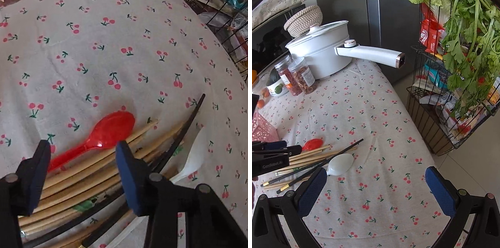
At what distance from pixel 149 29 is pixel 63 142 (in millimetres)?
165

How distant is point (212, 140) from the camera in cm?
18.6

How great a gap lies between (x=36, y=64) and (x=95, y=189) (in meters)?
0.131

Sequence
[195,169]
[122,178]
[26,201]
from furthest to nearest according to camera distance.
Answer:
[195,169]
[122,178]
[26,201]

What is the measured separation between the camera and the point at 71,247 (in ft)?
0.412

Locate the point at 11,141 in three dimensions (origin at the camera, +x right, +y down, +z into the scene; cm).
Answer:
(-9.8, 1.9, 13.0)

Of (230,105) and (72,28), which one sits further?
(230,105)

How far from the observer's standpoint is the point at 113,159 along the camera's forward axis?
15.2cm

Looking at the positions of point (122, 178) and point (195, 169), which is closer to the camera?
point (122, 178)

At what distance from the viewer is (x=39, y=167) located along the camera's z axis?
0.084m

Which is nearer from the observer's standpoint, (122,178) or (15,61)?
(122,178)

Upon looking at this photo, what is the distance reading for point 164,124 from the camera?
0.173 metres

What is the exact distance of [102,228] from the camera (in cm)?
13.5

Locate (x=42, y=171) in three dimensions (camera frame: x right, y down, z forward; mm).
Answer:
(-45, 29, 89)

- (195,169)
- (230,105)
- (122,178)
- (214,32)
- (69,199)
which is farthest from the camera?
(214,32)

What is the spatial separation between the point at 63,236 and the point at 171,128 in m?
0.148

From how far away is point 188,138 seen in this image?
7.00 inches

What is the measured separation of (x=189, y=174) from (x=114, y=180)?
0.270 ft

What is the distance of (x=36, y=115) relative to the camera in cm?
14.0

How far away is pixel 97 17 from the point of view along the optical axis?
0.565ft

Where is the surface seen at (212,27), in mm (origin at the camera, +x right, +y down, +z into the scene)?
(235, -219, 337)

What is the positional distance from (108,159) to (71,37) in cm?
12.9

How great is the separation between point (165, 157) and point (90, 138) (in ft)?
0.235
